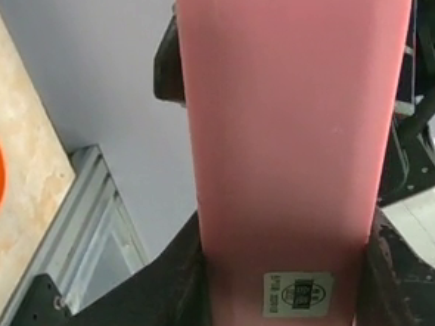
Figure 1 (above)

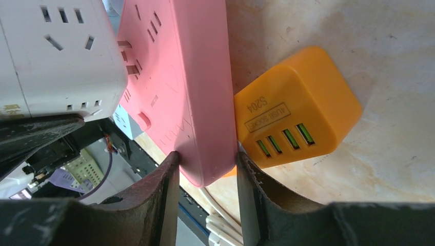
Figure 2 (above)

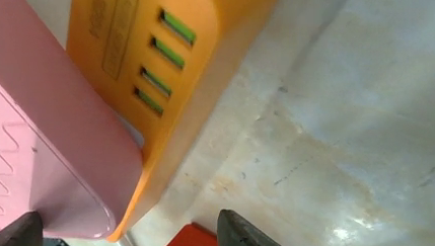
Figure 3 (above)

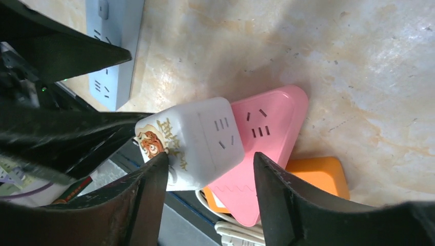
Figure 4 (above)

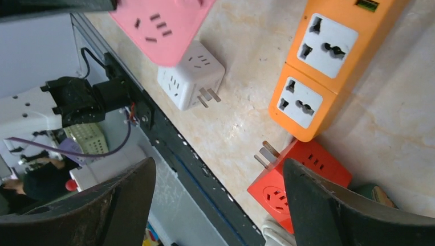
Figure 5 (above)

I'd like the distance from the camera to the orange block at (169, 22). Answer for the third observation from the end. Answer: 11.3 cm
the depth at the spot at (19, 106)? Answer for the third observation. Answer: 11.0 cm
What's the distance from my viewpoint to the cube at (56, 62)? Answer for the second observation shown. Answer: 9.1 cm
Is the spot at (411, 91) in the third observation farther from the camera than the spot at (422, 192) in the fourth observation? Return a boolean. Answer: false
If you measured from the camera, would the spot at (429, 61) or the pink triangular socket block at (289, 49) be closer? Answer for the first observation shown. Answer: the pink triangular socket block at (289, 49)
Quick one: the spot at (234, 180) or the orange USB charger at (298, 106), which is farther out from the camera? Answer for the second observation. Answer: the spot at (234, 180)
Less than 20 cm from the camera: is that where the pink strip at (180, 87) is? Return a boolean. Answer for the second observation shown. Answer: true
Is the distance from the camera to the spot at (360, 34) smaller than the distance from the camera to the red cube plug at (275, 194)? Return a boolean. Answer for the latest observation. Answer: true
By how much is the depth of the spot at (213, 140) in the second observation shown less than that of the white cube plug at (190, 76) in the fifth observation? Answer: 14.2 cm
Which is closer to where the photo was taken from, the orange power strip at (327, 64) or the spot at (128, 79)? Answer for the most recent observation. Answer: the orange power strip at (327, 64)
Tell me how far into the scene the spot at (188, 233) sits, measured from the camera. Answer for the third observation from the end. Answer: 21.6 cm
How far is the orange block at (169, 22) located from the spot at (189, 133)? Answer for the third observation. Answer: 5.9 cm
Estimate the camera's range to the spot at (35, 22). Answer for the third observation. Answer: 12.2 cm
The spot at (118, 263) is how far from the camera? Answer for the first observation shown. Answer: 84.3 cm
